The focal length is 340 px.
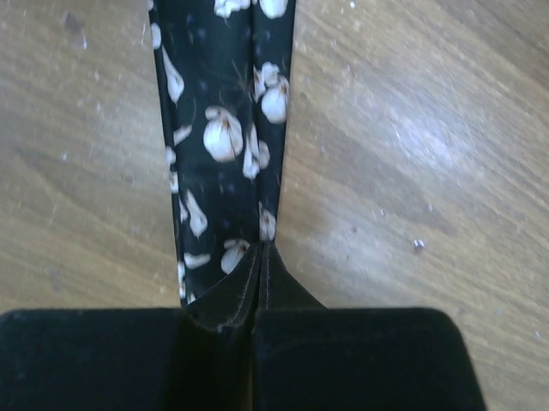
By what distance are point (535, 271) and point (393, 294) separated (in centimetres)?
6.9

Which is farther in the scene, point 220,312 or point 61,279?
point 61,279

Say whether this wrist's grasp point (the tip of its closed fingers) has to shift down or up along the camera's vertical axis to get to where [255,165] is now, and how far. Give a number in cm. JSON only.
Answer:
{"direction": "up", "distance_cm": 3.7}

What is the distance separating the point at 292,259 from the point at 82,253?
3.92 inches

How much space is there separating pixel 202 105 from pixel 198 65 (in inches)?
0.57

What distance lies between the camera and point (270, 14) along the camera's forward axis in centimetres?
11.9

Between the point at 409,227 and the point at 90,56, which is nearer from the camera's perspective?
the point at 90,56

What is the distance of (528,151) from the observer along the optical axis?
0.457 ft

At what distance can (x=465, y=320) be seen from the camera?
173 millimetres

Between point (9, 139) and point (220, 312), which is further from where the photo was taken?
point (9, 139)

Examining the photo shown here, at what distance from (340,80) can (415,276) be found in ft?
0.325

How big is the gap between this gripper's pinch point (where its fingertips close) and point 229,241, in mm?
16

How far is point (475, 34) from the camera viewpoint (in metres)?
0.123

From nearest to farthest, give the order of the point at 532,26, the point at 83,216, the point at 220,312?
the point at 220,312
the point at 532,26
the point at 83,216

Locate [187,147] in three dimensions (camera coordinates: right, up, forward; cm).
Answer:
(-3.6, 2.4, 13.6)

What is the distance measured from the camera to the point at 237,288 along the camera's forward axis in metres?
0.094

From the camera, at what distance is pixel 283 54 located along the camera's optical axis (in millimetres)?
124

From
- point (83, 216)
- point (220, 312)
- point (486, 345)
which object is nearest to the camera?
point (220, 312)

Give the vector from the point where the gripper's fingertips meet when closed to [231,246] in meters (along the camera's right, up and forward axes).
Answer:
(-0.014, 0.002, 0.003)

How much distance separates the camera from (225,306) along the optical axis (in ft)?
0.266

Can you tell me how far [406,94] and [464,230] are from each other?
0.069 metres

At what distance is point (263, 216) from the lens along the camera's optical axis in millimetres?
147

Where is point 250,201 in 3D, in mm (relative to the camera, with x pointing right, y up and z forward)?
(-11, 2, 144)

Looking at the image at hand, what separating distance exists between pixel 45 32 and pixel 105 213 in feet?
0.241

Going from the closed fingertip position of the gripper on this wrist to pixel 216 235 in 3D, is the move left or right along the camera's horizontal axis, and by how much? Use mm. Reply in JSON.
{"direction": "left", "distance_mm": 21}

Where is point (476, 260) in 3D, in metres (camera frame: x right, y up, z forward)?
(0.095, -0.026, 0.159)

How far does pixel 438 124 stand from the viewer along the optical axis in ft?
0.444
